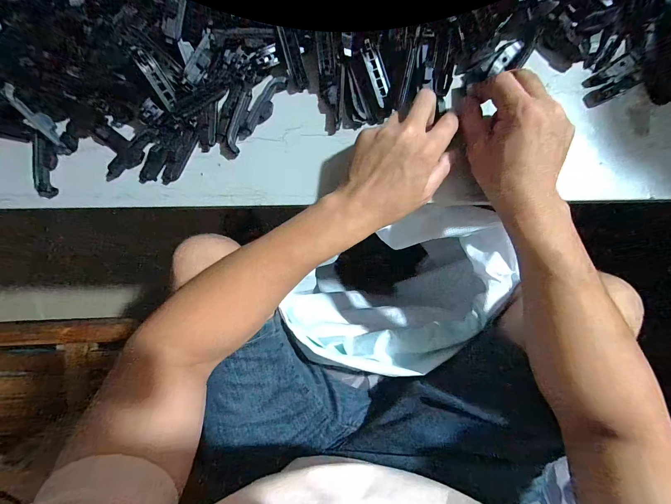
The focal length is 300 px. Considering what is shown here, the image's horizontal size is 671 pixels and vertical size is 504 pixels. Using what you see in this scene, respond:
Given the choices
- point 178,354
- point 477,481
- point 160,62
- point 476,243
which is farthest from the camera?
point 476,243

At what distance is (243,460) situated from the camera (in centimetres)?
37.9

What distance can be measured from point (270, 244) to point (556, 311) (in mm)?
284

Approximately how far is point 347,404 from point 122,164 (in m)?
0.452

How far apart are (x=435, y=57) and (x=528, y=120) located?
12.5 cm

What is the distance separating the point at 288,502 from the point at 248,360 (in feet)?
0.550

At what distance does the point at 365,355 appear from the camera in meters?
0.463

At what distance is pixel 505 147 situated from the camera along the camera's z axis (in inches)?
10.37

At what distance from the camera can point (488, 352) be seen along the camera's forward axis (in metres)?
0.402

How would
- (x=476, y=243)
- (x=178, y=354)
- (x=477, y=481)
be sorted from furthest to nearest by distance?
(x=476, y=243) > (x=477, y=481) > (x=178, y=354)

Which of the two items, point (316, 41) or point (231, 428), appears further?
point (231, 428)

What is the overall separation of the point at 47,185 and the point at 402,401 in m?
0.531

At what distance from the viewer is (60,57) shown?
0.303 m

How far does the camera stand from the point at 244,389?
14.33 inches

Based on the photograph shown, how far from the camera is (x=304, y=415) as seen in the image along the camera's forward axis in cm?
41.4

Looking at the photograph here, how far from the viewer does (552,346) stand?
0.976 ft

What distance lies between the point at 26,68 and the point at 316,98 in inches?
11.68

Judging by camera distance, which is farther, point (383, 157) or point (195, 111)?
point (195, 111)

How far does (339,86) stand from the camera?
1.064 feet

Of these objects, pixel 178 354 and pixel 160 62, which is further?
pixel 160 62

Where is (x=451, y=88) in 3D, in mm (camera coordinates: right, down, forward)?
(131, -184, 334)

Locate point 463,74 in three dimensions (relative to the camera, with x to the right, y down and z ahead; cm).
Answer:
(14.3, -19.7, 33.1)

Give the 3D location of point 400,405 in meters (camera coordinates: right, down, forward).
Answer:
(0.095, 0.225, 0.434)
